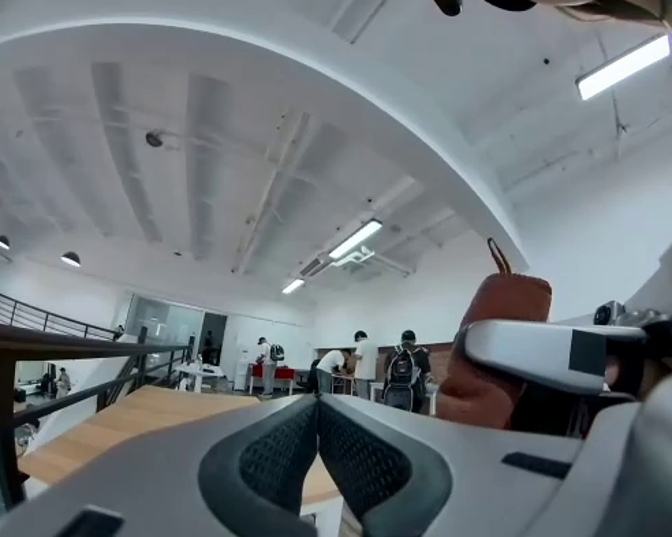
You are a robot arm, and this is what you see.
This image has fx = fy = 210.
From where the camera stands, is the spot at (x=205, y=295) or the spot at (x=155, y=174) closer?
the spot at (x=155, y=174)

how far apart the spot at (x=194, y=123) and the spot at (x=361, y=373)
~16 ft

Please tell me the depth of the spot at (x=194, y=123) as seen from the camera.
~7 ft

